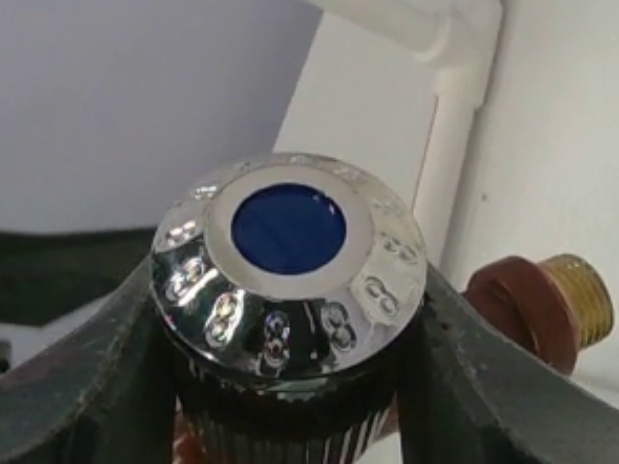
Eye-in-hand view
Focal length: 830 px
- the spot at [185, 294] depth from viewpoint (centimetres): 11.5
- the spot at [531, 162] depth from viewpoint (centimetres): 47.5
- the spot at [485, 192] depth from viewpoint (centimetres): 50.3
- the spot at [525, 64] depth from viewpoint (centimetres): 49.6
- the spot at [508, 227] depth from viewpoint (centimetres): 47.9
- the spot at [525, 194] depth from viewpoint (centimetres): 47.3
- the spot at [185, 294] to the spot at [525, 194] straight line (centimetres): 38.7
